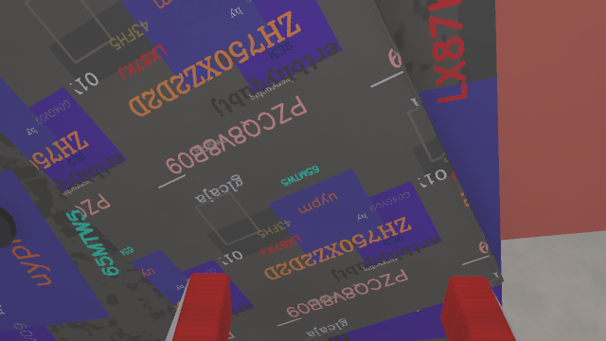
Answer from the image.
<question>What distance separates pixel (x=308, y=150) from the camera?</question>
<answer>15.3 cm</answer>
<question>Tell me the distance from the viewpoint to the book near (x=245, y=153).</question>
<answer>15.5 cm</answer>
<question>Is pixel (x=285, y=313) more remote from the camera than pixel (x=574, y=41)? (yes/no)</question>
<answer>yes</answer>
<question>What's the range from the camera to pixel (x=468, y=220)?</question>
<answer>16.5 cm</answer>
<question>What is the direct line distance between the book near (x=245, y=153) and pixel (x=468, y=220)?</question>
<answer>7.9 cm</answer>
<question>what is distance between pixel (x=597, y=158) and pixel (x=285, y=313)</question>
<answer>12.7 cm</answer>
